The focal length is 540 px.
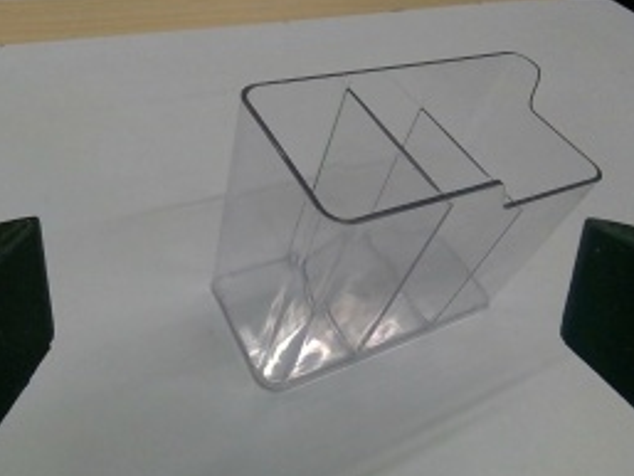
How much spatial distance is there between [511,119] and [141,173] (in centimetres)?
17.7

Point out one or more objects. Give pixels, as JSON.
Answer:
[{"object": "clear divided organizer", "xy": [391, 220]}]

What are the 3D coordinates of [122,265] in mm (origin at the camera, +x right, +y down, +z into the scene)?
(-87, 12, 232)

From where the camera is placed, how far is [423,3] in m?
0.524

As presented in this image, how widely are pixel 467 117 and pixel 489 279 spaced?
0.231 feet

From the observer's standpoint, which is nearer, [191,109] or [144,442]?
[144,442]

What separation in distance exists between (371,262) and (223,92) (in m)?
0.208

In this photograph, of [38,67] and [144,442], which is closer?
[144,442]

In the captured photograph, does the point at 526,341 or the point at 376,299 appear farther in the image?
the point at 526,341

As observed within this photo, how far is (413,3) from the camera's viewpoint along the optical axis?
1.701ft

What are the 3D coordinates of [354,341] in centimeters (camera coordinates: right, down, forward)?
(1.4, 4.0, 20.8)

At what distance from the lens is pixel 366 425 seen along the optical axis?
0.698ft

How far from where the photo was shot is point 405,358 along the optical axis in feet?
0.780

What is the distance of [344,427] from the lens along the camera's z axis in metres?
0.210

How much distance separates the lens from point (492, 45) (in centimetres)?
45.2

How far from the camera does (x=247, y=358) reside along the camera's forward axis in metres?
0.218

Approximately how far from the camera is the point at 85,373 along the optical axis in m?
0.197

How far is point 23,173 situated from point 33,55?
0.102m
